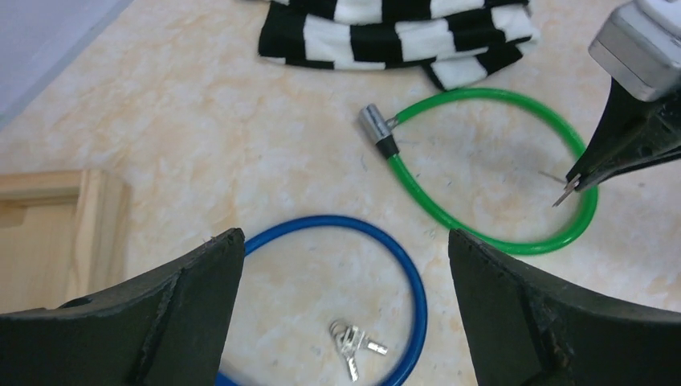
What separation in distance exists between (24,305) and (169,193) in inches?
5.97

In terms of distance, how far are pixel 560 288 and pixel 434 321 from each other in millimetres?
259

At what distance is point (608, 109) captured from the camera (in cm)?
23.4

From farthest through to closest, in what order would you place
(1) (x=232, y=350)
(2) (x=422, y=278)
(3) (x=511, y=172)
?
(3) (x=511, y=172) → (2) (x=422, y=278) → (1) (x=232, y=350)

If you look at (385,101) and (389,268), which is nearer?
(389,268)

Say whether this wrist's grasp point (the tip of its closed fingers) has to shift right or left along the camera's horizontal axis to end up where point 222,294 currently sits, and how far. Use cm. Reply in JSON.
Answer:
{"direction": "left", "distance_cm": 4.3}

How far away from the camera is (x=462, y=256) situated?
13.0 centimetres

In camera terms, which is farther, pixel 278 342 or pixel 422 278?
pixel 422 278

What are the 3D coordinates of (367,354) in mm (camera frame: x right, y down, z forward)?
(19, 145, 311)

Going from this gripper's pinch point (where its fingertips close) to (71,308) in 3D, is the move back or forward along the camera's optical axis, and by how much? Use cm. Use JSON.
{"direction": "back", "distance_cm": 8.0}

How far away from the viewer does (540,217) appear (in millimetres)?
360

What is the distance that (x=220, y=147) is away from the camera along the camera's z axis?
363 mm

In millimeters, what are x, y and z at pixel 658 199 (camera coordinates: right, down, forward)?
(341, 7, 374)

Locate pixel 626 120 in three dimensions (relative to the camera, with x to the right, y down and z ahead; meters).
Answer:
(0.183, -0.047, 0.223)

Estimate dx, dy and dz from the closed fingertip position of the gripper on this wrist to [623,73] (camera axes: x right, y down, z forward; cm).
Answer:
(13.2, -7.6, 1.3)

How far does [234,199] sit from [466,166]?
0.244 meters

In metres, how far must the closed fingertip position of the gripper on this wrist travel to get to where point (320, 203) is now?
0.204

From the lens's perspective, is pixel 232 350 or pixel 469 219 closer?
pixel 232 350

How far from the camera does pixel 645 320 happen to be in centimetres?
5.3

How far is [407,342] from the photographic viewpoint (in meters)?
0.316

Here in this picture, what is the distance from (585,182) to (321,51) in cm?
28.9

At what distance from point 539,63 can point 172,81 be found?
43.2cm

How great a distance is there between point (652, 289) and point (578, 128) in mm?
182

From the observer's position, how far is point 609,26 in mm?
159

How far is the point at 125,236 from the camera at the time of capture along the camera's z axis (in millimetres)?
326

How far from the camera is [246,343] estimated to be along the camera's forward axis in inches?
12.13

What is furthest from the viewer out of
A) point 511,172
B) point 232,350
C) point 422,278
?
point 511,172
